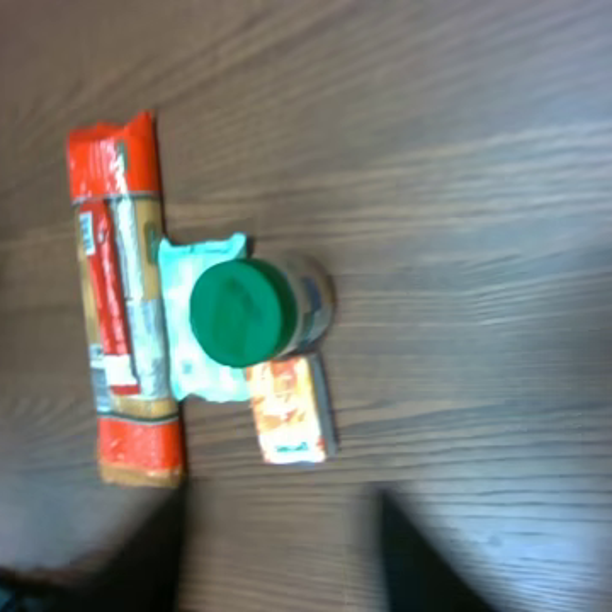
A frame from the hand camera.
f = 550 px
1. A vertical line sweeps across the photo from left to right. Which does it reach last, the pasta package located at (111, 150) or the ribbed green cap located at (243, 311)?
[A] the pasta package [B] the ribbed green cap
[B] the ribbed green cap
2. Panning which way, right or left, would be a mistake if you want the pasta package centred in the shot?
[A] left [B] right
[B] right
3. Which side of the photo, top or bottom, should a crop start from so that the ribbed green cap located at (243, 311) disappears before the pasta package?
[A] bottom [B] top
[A] bottom
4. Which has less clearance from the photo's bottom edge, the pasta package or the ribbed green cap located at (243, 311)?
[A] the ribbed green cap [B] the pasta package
[A] the ribbed green cap
